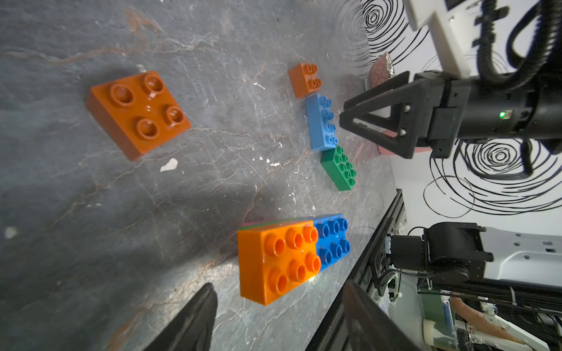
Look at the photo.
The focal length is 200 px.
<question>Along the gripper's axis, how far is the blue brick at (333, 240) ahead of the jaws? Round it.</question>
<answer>Approx. 5 cm.</answer>
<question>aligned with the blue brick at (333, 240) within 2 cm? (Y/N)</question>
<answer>N</answer>
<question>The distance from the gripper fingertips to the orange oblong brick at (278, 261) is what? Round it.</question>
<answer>That's about 1 cm.</answer>
